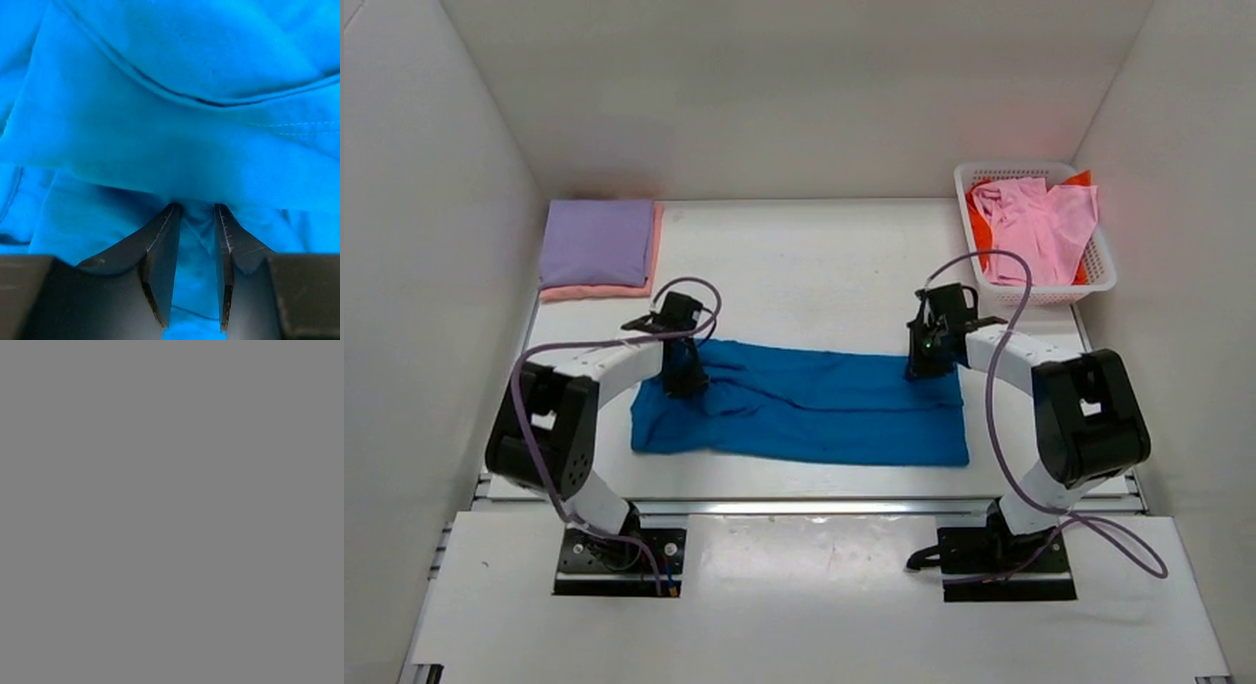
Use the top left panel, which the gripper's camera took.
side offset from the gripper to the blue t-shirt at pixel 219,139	1.1 cm right.
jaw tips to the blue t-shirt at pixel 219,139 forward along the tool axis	1.0 cm.
